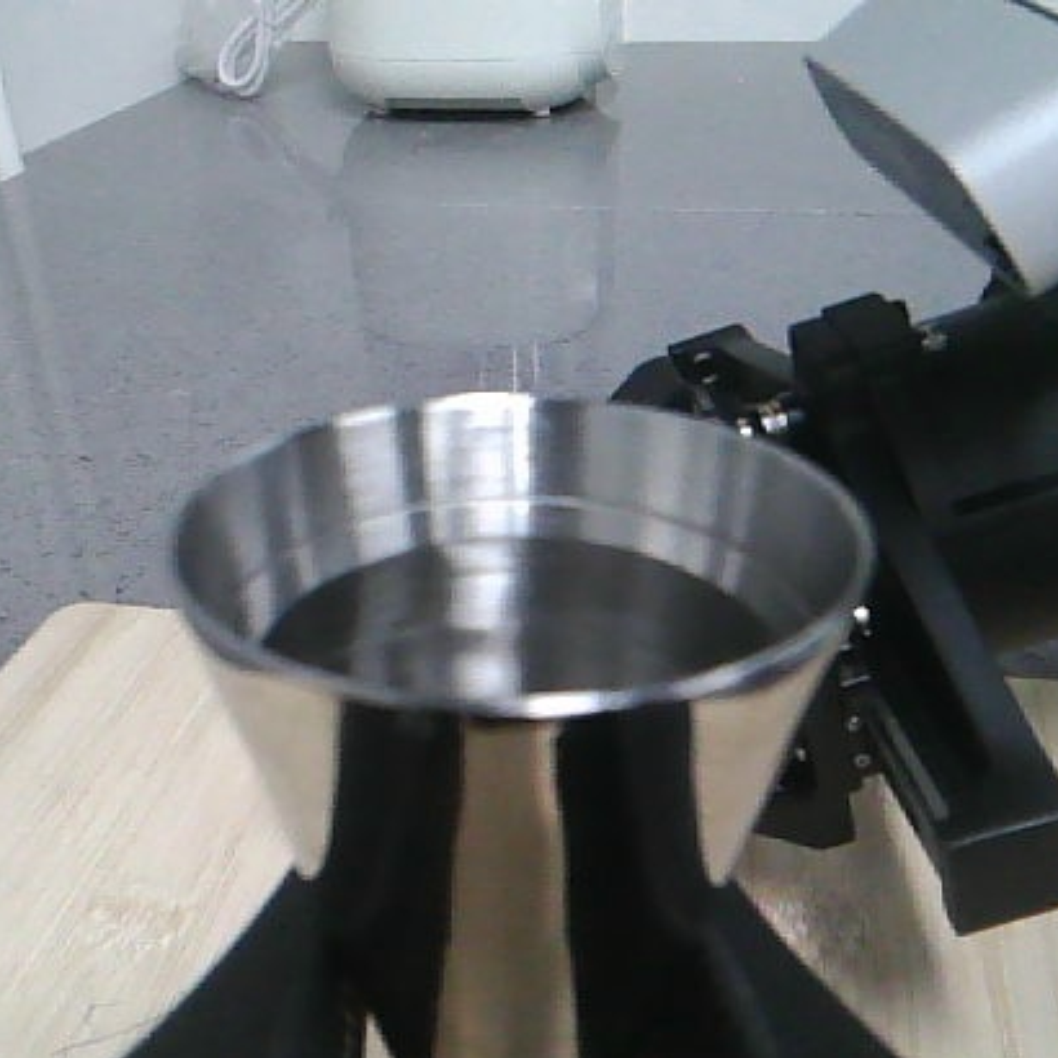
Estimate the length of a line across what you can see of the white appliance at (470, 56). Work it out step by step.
Physical span ≈ 20.0 cm
Edges: (331, 56), (607, 56)
Span in the image = 607 - 331 = 276 px
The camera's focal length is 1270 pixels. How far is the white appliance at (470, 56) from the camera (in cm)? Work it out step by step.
Depth = focal length * physical span / span in the image = 1270 * 20.0 / 276 = 92.0 cm
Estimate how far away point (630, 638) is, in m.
0.103
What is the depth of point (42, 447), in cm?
45.5
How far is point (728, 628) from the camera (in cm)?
9.8
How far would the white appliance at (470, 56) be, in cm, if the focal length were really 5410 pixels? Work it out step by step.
Depth = focal length * physical span / span in the image = 5410 * 20.0 / 276 = 392.0 cm
